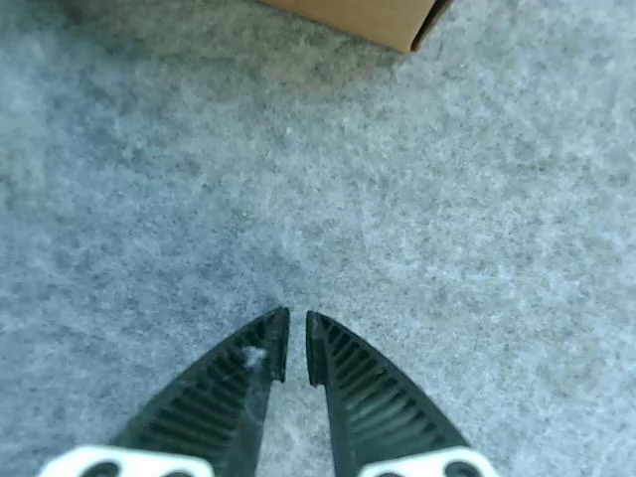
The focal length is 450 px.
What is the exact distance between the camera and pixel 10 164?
0.129 meters

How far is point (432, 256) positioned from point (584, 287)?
0.167 feet

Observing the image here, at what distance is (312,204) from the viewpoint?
13.6 cm

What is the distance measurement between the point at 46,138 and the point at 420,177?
112 millimetres

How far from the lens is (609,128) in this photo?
0.150 meters

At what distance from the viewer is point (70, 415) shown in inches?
4.83

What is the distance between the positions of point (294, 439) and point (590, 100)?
0.144 meters

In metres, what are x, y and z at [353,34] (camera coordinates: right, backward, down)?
(0.007, -0.144, -0.065)

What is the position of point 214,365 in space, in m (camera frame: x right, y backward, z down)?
(-0.025, -0.098, 0.028)

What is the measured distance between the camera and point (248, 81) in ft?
0.454

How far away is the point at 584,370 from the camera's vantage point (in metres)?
0.142

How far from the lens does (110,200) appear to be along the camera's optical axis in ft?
0.428

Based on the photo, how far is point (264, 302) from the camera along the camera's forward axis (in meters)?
0.132

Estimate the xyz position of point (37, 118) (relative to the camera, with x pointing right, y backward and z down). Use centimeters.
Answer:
(-8.5, -13.1, -3.5)

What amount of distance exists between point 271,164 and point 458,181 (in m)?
0.059

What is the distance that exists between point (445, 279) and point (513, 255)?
0.077ft

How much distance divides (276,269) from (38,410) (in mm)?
75

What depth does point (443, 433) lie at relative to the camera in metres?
0.082
